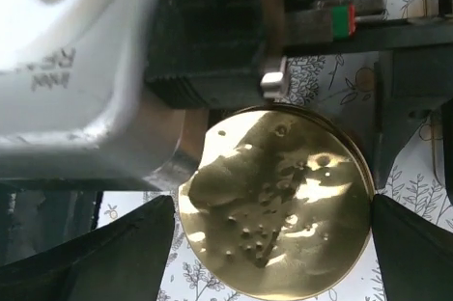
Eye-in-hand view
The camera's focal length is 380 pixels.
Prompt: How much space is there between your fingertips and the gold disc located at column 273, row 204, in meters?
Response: approx. 0.004 m

